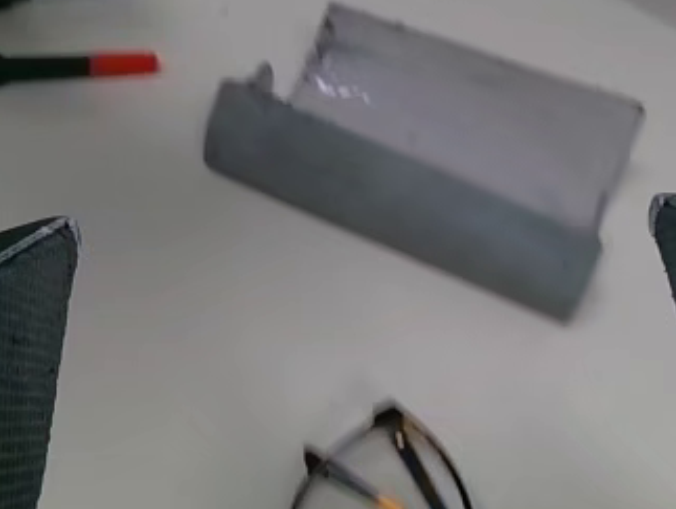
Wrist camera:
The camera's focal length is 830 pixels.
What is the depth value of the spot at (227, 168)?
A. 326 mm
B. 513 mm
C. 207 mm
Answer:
A. 326 mm
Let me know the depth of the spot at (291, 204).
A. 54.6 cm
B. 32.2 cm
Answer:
B. 32.2 cm
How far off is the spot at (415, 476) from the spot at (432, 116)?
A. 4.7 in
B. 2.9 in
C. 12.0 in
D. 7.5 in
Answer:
D. 7.5 in
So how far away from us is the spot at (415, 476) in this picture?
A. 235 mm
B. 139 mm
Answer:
A. 235 mm
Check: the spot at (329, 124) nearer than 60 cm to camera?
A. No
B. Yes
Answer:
B. Yes
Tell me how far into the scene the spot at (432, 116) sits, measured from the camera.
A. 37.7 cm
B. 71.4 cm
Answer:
A. 37.7 cm
